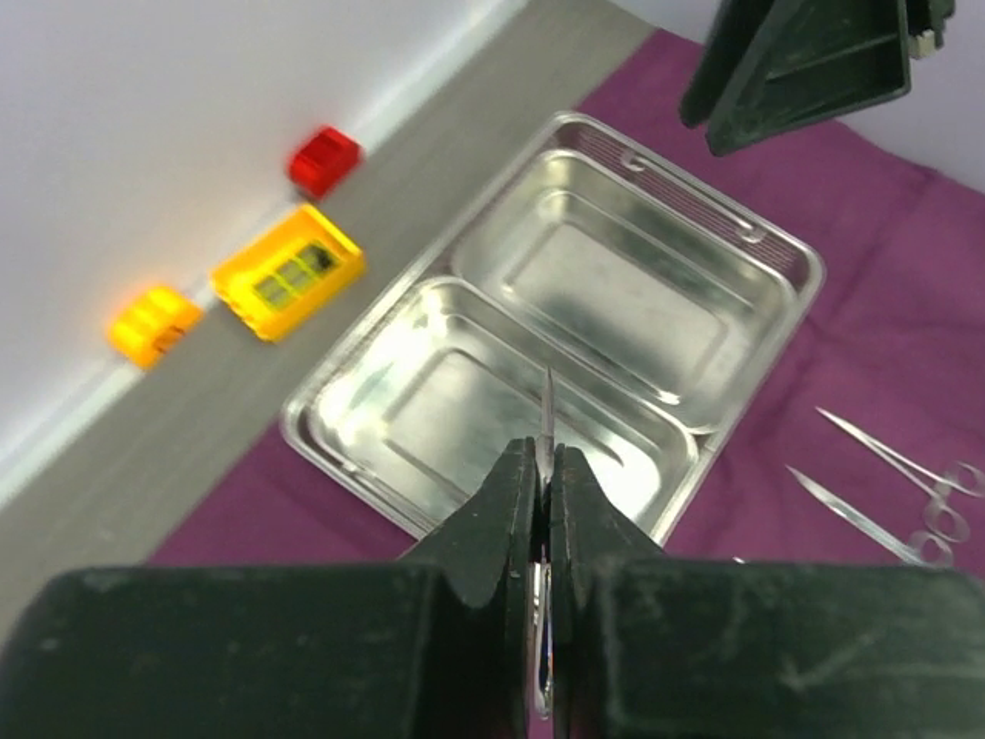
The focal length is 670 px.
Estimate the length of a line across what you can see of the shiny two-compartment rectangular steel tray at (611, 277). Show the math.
Real span ≈ 25.3 cm
Edge pixels: (410, 268), (714, 454)
Span in pixels = √((714 - 410)² + (454 - 268)²) = 356 px
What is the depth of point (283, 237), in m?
0.544
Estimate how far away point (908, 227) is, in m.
0.614
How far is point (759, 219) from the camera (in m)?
0.525
